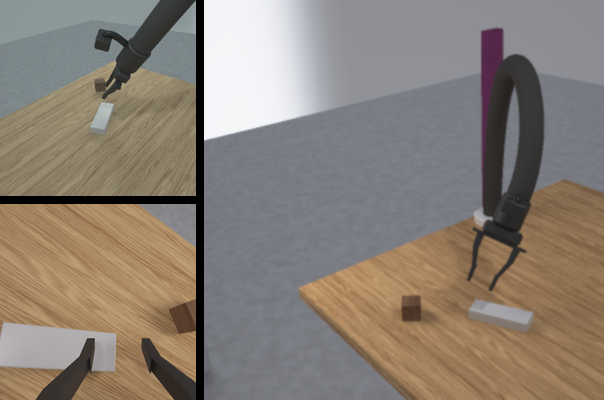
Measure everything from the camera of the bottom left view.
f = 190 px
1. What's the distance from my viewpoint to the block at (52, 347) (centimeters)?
approx. 19.0 centimeters
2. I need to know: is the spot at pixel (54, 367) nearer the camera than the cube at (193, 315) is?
yes
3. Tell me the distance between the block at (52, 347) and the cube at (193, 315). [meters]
approx. 0.166 meters
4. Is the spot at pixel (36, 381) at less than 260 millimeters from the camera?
yes
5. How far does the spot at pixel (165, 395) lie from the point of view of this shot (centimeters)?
approx. 22.7 centimeters
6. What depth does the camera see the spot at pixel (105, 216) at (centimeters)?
approx. 27.5 centimeters
